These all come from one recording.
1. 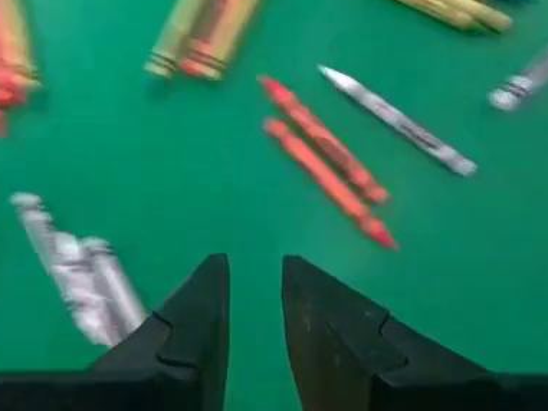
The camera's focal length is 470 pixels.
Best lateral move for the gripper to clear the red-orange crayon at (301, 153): left.
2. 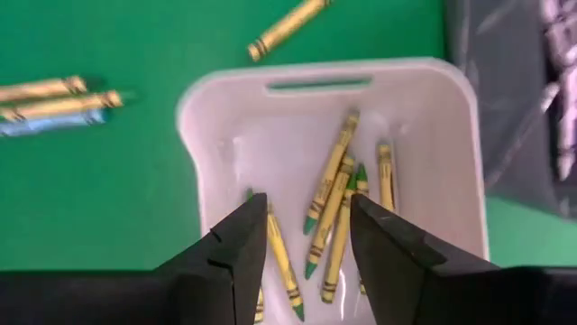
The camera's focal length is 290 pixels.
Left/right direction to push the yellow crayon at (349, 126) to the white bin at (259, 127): left.
